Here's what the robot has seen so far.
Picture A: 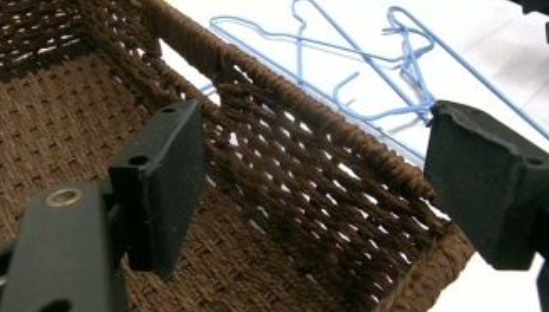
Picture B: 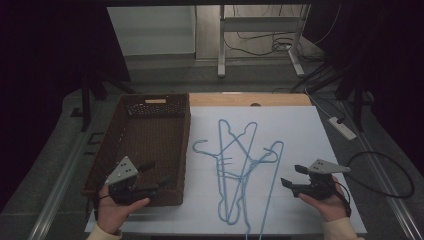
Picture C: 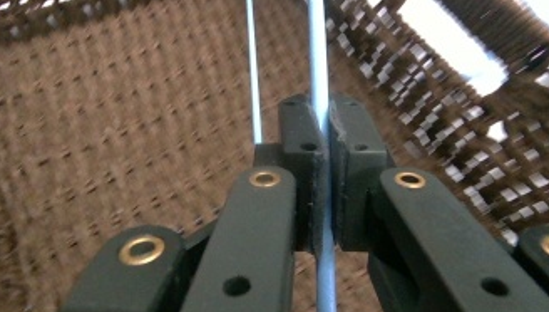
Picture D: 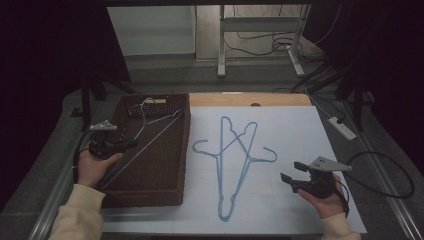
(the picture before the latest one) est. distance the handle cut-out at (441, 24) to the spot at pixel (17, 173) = 26.0 cm.
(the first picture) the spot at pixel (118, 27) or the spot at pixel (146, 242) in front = The spot at pixel (146, 242).
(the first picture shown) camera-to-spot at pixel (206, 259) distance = 22.9 cm.
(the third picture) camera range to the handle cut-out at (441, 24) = 21.7 cm.
